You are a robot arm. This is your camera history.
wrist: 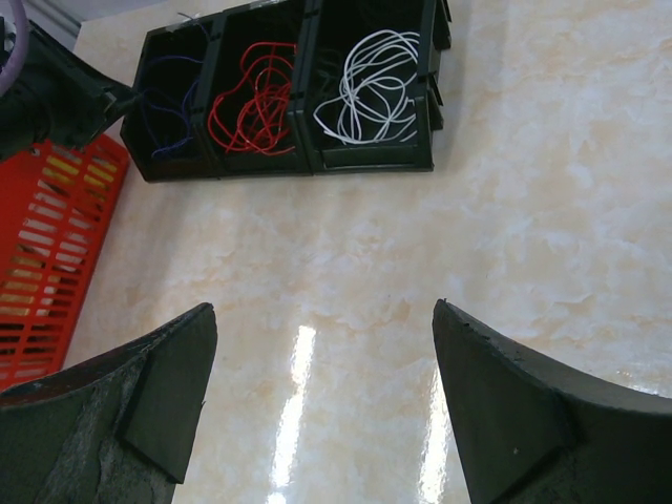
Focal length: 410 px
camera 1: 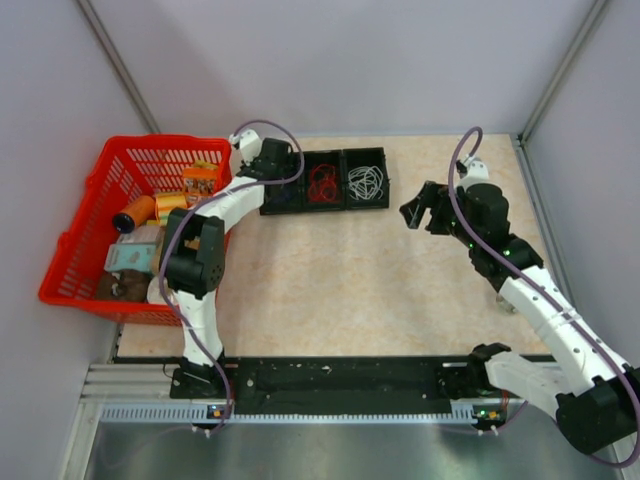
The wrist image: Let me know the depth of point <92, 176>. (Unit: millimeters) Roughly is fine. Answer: about 528 mm
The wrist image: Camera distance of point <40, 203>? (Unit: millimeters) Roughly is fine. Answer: about 469 mm
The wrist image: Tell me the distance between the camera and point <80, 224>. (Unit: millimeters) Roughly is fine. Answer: about 525 mm
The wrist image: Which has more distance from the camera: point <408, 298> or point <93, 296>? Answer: point <93, 296>
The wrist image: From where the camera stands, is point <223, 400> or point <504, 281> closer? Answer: point <504, 281>
